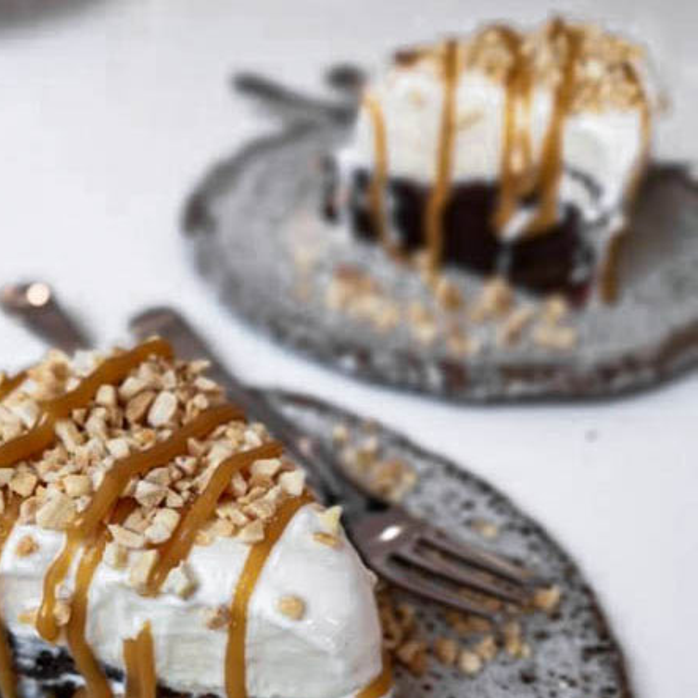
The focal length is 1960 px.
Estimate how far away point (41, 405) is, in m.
0.392
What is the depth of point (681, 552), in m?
0.457
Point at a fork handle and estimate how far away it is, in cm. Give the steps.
Position in the image: (254, 407)
Opposite edges: (147, 309), (364, 508)
Span in the image = √((364 − 147)² + (508 − 309)²) = 294 px
Actual span ≈ 6.9 cm
Depth = focal length × actual span / span in the image = 1960 × 6.9 / 294 = 46.0 cm
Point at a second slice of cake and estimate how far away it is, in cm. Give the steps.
Position in the image: (503, 155)
Opposite edges: (330, 186), (648, 126)
Span in the image = √((648 − 330)² + (186 − 126)²) = 324 px
Actual span ≈ 8.6 cm
Depth = focal length × actual span / span in the image = 1960 × 8.6 / 324 = 52.0 cm
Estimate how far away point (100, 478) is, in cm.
37.4
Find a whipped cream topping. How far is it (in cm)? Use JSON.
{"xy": [170, 616], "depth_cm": 36.8}
